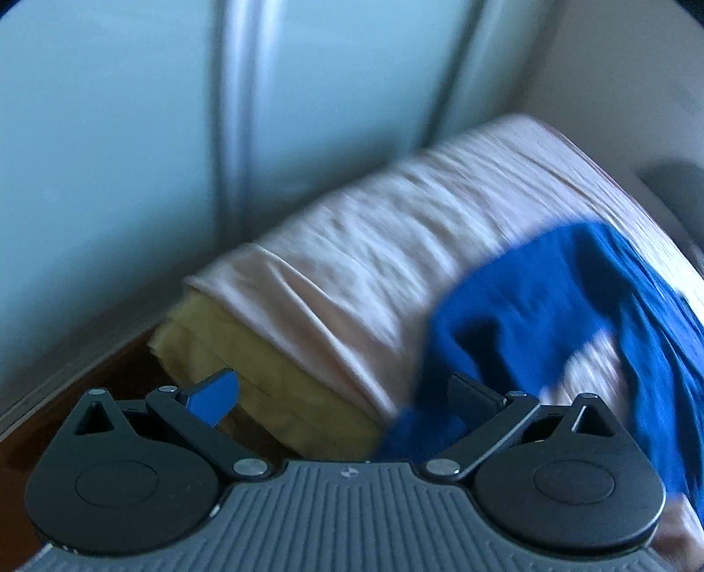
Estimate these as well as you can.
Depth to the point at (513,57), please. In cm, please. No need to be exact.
93 cm
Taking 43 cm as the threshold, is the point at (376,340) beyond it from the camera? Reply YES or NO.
NO
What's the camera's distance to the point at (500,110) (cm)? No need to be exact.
125 cm
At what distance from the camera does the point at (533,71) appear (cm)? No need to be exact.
115 cm
